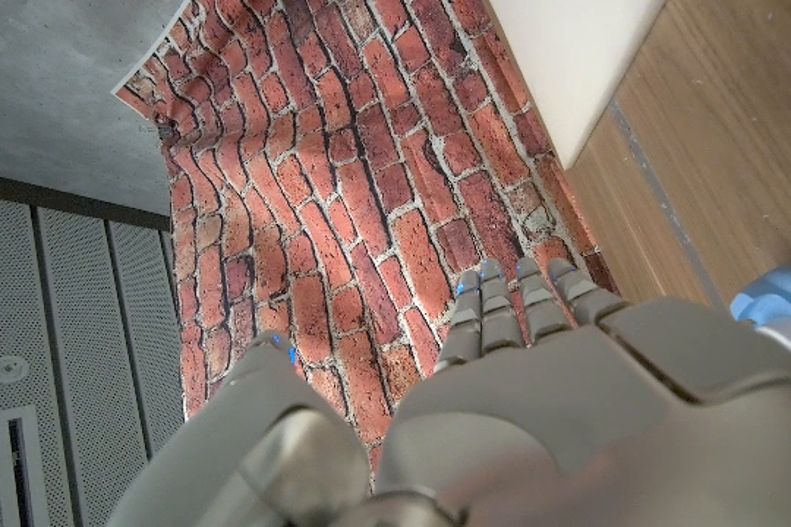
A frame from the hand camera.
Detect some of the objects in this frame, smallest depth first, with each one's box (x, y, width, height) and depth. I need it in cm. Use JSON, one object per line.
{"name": "white board", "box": [489, 0, 175, 168], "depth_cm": 31.5}
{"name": "brick pattern sheet", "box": [119, 0, 492, 458], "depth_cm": 66.1}

